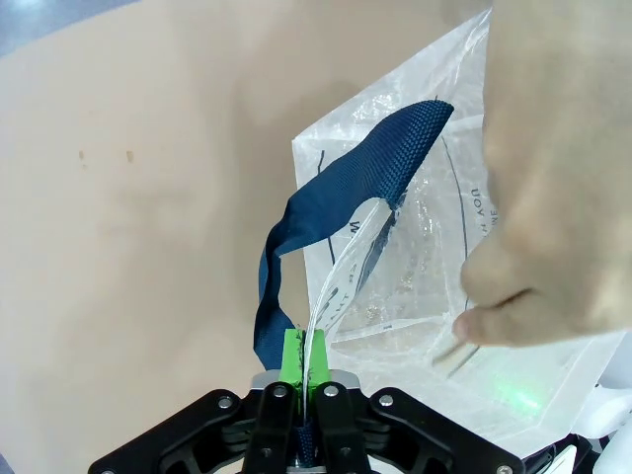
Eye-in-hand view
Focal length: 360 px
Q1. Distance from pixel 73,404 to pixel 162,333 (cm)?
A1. Straight line: 15.3 centimetres.

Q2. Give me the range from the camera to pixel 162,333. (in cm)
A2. Somewhere near 35.7 centimetres.

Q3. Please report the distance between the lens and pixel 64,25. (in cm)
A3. It's roughly 29.4 centimetres from the lens.

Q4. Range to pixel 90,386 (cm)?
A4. 33.4 centimetres, roughly.

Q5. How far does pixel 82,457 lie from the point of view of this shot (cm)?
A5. Close to 33.1 centimetres.

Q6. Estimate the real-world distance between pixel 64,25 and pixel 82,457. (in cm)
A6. That's roughly 52.9 centimetres.

